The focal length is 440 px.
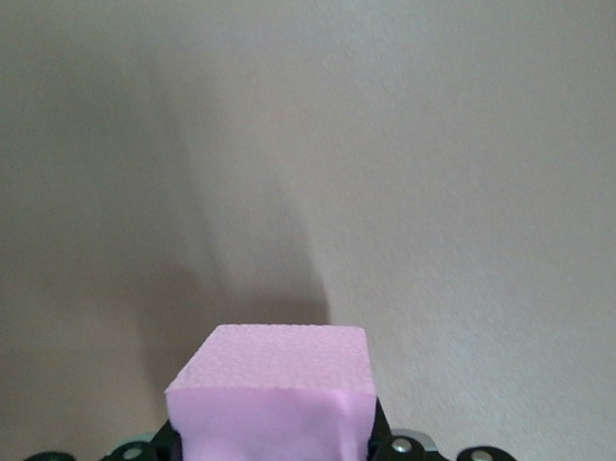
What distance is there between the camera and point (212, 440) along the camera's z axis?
0.11 m

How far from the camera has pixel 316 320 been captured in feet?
0.67

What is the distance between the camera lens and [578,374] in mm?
204

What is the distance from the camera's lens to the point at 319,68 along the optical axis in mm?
211

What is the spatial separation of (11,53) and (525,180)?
0.26 meters

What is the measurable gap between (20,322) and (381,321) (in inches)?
6.75

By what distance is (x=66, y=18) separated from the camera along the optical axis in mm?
213

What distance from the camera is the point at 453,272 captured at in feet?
0.68

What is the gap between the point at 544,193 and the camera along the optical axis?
8.22 inches

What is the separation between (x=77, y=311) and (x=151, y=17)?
0.479 ft

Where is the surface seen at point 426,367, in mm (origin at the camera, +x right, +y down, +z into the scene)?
(56, 66, 204)

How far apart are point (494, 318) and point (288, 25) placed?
6.81 inches

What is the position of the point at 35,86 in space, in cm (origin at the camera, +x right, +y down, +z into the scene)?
(-13.1, -6.9, 21.0)

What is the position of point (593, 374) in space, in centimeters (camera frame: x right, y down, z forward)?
(13.8, 7.0, 20.4)

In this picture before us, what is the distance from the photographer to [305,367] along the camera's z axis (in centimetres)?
12.3

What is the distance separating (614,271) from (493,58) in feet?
0.39

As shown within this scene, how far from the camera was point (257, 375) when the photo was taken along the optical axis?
0.12 m

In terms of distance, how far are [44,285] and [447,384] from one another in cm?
19.8
